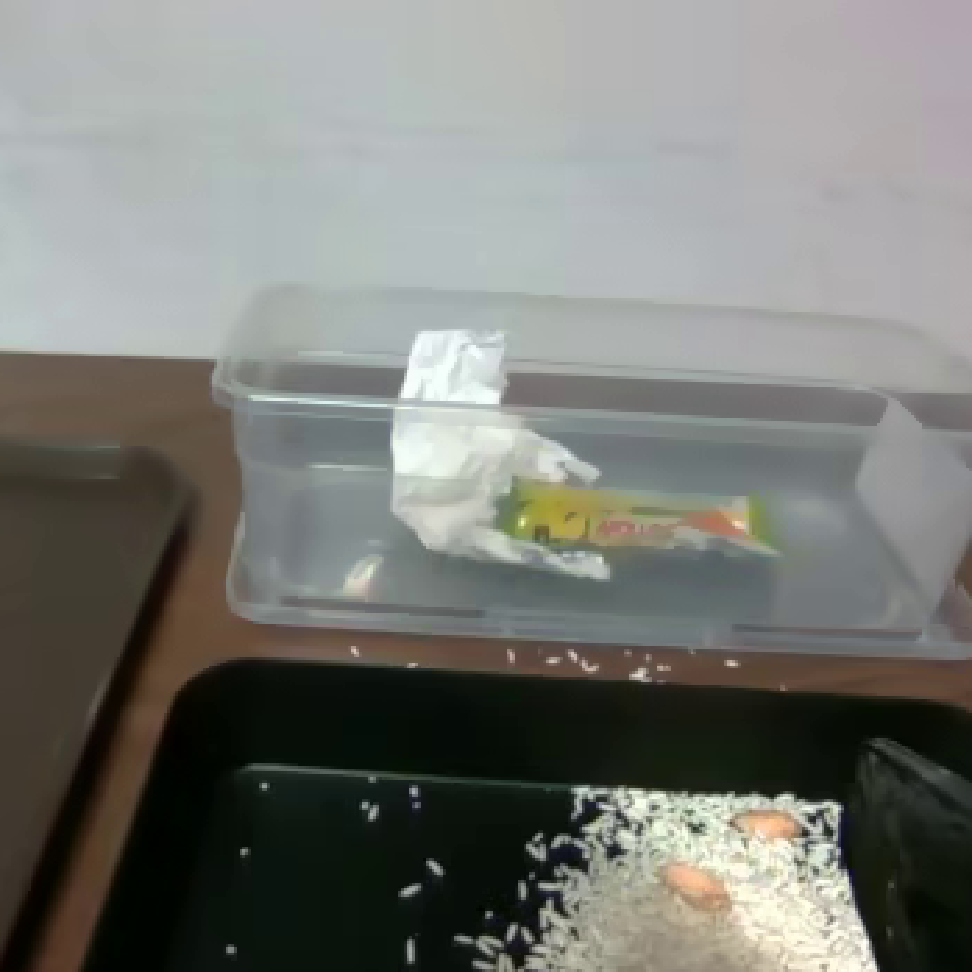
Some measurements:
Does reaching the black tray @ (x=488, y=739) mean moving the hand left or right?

right

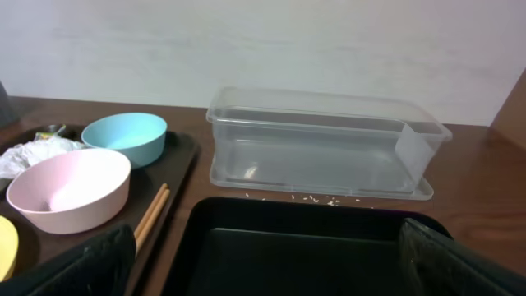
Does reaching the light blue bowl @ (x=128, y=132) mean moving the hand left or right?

left

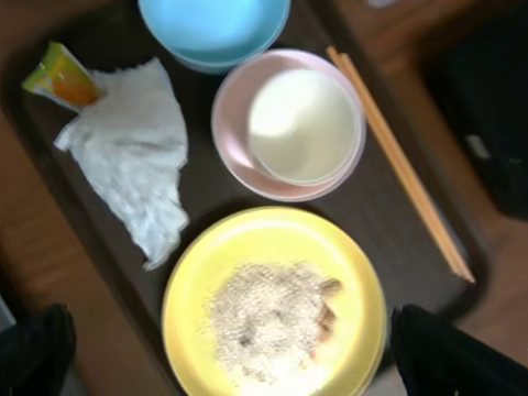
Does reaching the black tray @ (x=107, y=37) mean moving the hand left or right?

left

